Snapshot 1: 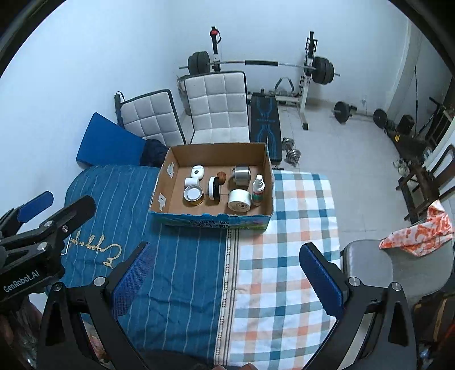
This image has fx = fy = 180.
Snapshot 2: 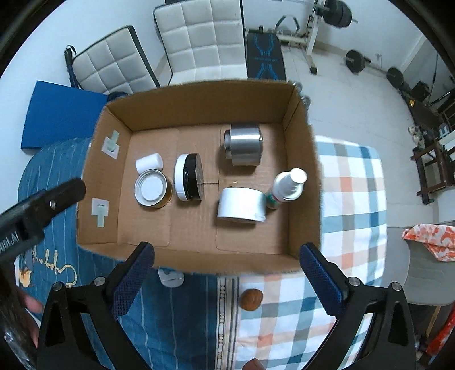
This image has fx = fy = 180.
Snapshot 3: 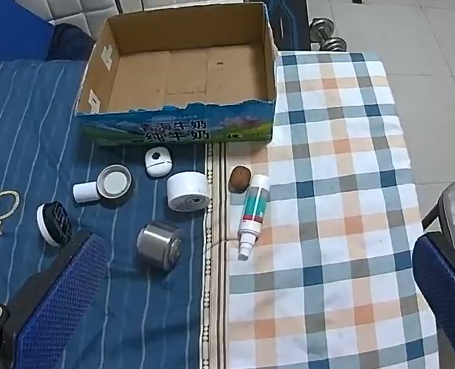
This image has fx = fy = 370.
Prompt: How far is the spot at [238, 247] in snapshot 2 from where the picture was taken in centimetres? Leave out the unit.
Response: 28

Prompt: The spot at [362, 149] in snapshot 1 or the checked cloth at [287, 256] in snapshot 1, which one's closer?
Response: checked cloth at [287, 256] in snapshot 1

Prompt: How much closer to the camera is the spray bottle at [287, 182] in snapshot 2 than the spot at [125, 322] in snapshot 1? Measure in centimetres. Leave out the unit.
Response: 21

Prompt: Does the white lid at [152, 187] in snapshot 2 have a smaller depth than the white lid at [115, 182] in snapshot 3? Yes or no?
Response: Yes.

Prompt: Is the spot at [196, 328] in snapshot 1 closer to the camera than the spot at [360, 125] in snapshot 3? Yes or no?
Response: Yes.

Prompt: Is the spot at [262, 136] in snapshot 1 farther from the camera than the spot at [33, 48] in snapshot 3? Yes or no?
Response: Yes.

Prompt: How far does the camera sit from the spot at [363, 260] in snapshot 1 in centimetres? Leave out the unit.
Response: 66

